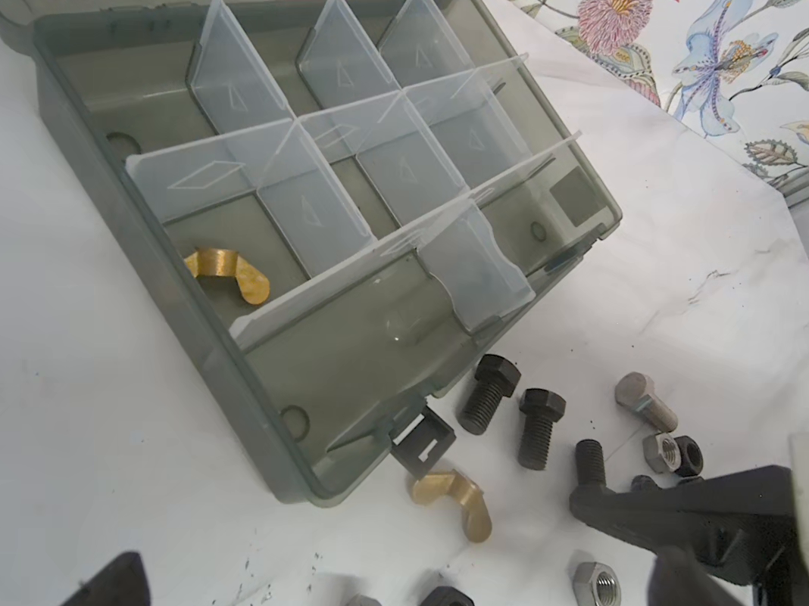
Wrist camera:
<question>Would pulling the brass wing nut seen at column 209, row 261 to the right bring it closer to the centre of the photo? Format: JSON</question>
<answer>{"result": "yes"}</answer>
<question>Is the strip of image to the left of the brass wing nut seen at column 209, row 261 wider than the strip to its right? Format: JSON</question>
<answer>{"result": "no"}</answer>
